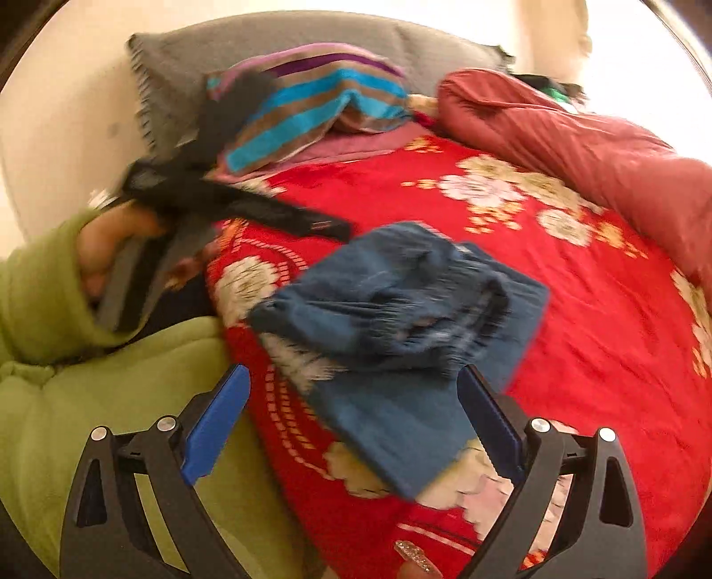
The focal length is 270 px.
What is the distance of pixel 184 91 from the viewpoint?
0.545 meters

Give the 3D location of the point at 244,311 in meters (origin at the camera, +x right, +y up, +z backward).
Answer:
(-0.112, -0.018, -0.266)

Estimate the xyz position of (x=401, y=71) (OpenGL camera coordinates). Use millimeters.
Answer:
(160, 746, -680)

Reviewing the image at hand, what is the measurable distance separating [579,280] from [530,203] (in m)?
0.203

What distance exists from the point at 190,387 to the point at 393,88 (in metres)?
0.864

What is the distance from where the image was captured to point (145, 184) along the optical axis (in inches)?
4.32

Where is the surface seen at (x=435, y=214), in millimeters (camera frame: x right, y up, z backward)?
(122, 118, -381)

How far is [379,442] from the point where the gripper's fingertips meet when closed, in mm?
52

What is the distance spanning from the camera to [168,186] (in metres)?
0.117

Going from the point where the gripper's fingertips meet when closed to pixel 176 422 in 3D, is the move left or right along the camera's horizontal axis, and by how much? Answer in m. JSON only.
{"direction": "left", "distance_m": 0.056}

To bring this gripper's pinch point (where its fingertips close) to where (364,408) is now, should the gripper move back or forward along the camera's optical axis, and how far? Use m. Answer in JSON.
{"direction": "forward", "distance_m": 0.032}

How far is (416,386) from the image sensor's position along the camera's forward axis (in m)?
0.170

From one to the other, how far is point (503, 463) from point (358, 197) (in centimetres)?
43.9

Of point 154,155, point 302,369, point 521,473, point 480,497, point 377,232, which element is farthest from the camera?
point 154,155

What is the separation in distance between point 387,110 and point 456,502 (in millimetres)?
850

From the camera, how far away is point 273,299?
20.5 centimetres

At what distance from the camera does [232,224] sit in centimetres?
38.9

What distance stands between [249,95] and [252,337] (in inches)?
7.95

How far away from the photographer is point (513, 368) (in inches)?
7.01

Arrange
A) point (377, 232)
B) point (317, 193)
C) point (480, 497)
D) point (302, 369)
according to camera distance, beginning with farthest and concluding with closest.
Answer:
point (317, 193)
point (377, 232)
point (302, 369)
point (480, 497)

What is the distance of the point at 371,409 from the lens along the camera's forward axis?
0.161m

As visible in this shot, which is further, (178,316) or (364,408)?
(178,316)

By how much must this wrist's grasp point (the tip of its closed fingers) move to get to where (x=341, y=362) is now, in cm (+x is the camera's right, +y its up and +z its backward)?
(-0.9, -1.0, -5.0)

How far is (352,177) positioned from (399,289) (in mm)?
382

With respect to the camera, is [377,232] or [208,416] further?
[377,232]

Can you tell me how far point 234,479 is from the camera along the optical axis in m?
0.159
